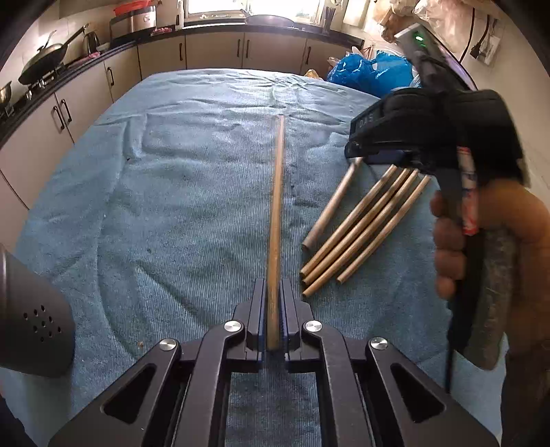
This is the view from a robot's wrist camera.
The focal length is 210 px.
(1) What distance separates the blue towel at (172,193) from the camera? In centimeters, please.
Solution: 15.8
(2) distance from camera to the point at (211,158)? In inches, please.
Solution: 7.3
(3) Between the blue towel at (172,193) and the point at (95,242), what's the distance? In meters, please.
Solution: 0.078
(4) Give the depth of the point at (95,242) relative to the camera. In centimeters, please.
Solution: 12.3
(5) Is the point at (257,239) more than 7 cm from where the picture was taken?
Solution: Yes
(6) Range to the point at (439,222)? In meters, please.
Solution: 0.101
